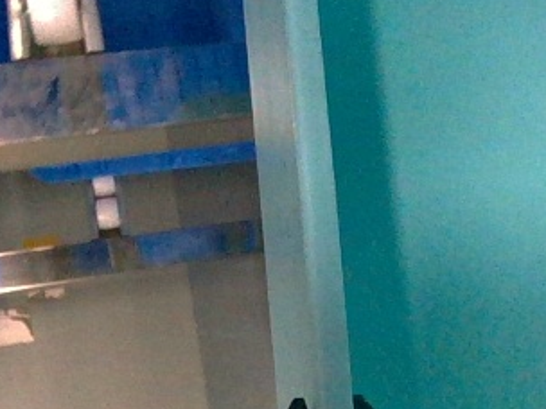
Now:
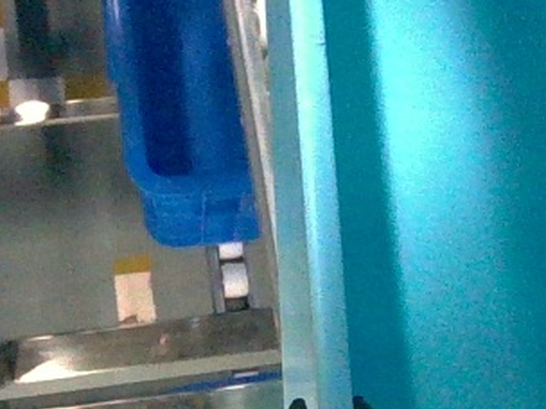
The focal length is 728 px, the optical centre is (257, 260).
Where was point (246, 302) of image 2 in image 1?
[121, 235]
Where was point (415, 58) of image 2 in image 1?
out of view
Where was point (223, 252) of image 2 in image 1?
[99, 190]
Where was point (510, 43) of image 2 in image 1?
out of view
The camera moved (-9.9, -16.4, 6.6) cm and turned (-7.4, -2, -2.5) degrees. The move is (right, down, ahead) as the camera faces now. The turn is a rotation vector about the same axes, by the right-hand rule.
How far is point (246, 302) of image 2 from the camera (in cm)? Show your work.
In image 1: (121, 235)
Lens distortion: small
With the camera's turn undone = (121, 235) rotated by (7.4, 2, 2.5) degrees = (149, 135)
Parallax in y = 135 - 302 = -167 px
Pixels from centre = 135 - 260 = -125 px
Depth = (focal length × move down - pixels from centre × move ahead) / parallax = (728 × (-16.4) - (-125) × 6.6) / (-167) = (-11939.2 - (-825)) / (-167) = -11114.2 / (-167) = 66.6 cm
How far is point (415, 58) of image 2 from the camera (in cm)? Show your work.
In image 1: out of view, so can't triangulate
Estimated depth ≈ 18.6 cm
